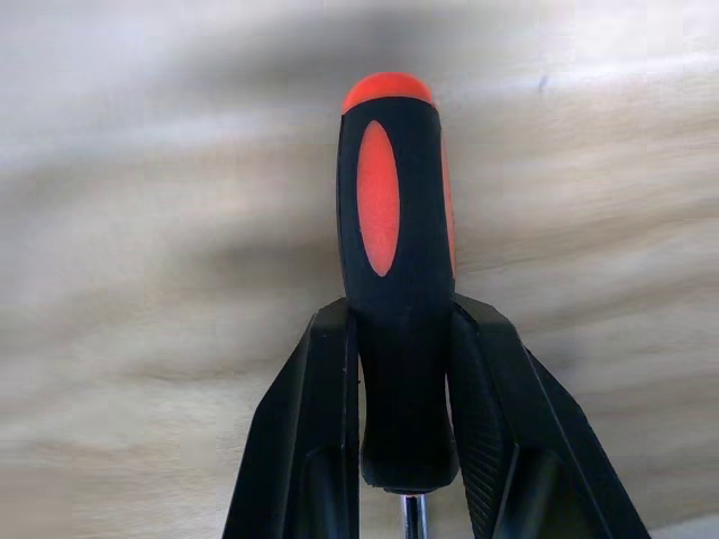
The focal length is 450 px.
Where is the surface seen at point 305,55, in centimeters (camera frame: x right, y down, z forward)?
(-1.5, -6.1, 12.5)

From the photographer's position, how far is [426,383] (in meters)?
0.086

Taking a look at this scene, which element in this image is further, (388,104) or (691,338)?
(691,338)

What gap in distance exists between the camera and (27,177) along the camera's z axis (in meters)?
0.115

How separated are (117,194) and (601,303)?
130 mm

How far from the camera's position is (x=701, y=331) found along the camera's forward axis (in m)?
0.116

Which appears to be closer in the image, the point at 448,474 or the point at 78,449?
the point at 448,474

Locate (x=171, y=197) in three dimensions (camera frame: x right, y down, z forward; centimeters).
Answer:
(-4.9, -2.0, 11.7)

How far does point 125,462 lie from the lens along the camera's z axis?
11.1cm

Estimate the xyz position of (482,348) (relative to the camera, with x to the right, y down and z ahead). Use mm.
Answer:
(20, 13, 72)

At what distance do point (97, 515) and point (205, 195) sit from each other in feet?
0.279

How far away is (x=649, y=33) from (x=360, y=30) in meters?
0.086

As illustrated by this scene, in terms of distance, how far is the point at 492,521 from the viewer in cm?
6.6

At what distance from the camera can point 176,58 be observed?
123 mm

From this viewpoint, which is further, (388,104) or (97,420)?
(97,420)

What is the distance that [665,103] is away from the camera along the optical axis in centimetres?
12.5

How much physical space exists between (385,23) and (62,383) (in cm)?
13.2

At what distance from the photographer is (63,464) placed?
0.110m

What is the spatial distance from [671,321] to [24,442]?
17.0 centimetres

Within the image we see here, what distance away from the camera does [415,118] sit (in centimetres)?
8.8
